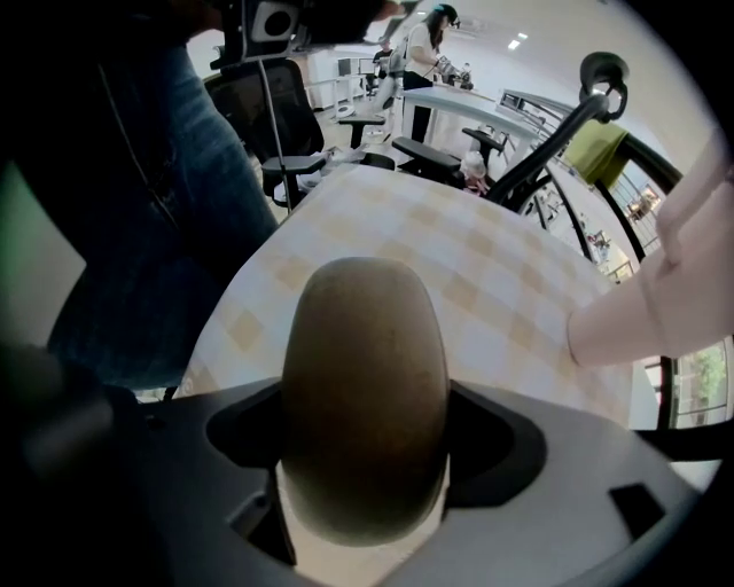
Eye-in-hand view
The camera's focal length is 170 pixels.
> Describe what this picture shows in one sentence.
A wrist or hand-held gripper camera looks over a table with a checkered cloth, with a smooth oval object between the jaws and office chairs and people in the room beyond.
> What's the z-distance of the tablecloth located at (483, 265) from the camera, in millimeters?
158 millimeters
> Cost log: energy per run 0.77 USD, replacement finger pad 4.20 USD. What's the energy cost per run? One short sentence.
The energy cost per run is 0.77 USD.
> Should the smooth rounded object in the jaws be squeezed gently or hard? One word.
Gently
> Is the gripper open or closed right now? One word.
Open
